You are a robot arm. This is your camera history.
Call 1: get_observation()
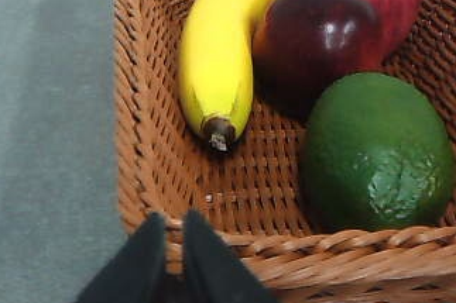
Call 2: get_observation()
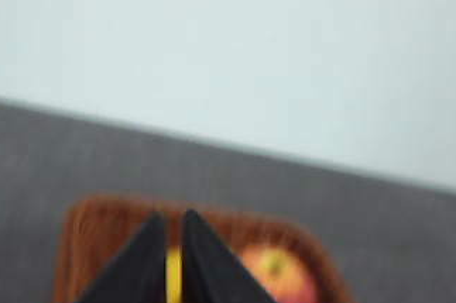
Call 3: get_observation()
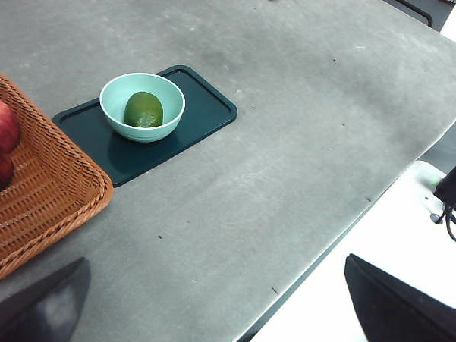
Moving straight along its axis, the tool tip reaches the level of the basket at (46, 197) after 11.9 in.
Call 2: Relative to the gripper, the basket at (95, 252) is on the left.
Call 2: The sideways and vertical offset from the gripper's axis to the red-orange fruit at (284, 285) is 2.7 in right and 7.6 in down.
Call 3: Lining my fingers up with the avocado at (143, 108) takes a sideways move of 4.4 in left.
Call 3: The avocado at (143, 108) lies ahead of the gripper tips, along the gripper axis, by 16.2 in.
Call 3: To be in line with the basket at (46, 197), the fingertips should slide 8.7 in left.
